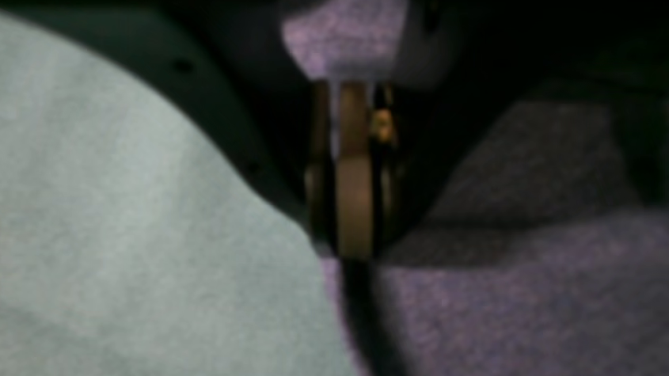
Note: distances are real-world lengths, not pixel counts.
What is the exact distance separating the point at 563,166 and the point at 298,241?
70 mm

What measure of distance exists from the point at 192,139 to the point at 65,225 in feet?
0.15

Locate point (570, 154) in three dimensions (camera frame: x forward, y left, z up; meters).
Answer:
(0.104, -0.059, 0.008)

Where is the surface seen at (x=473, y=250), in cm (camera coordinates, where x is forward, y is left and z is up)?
(10.3, -3.4, -1.5)

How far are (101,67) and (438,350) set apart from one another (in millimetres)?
133

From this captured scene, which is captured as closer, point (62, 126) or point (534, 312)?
point (534, 312)

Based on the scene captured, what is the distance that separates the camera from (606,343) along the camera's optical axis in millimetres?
96

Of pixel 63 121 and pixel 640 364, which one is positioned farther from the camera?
pixel 63 121

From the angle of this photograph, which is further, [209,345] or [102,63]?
[102,63]

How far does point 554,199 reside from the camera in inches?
4.08

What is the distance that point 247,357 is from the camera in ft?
0.35

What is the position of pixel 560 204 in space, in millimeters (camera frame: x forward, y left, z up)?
(103, -56, -4)

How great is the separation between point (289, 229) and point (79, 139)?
76 mm

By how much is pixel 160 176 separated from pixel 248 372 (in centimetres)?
6.2

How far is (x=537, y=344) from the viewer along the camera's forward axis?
96 mm

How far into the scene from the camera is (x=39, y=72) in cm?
14.4

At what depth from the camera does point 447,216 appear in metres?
0.10

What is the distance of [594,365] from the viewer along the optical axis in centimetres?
9.5

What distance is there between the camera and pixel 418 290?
0.10 meters

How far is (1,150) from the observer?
5.51 inches
